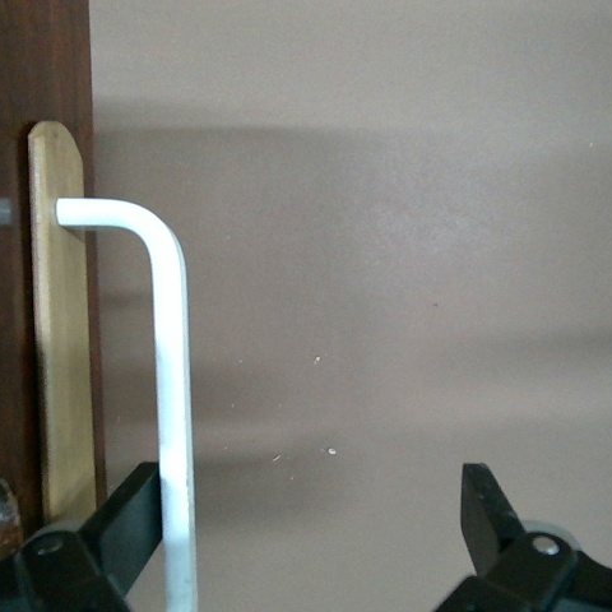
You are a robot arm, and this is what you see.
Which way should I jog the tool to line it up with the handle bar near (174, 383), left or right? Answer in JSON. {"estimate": "left"}
